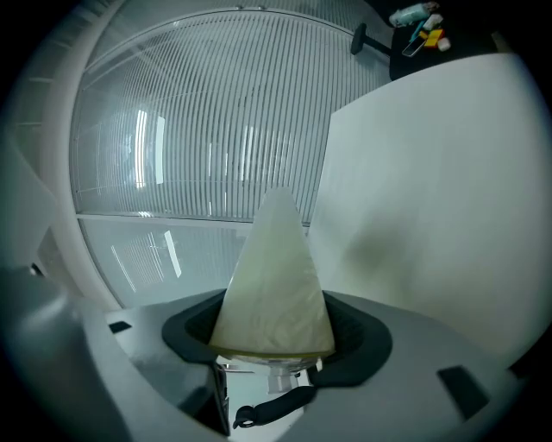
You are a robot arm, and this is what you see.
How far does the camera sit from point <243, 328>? Roughly 0.065 metres.
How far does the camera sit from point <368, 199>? Roughly 0.235 metres.
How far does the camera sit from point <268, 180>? Roughly 0.480 metres.
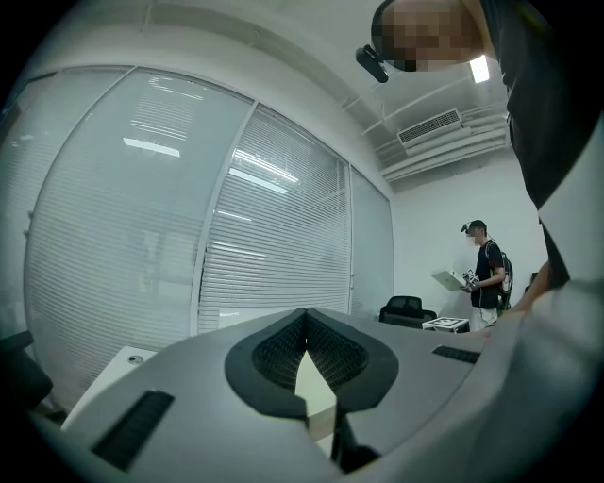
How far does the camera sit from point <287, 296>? Roughly 0.767 metres.
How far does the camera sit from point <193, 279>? Roughly 0.503 metres.
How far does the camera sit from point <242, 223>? Roughly 0.672 metres.
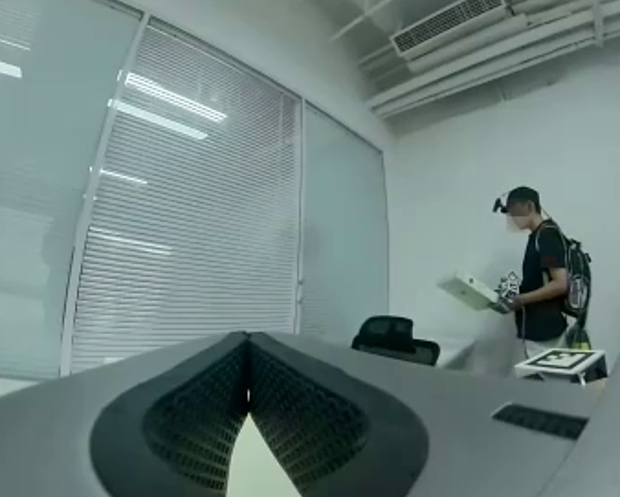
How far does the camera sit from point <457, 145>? Roughly 2.108 metres.
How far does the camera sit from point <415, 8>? Roughly 1.816 metres.
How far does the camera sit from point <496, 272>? Roughly 1.881 metres.
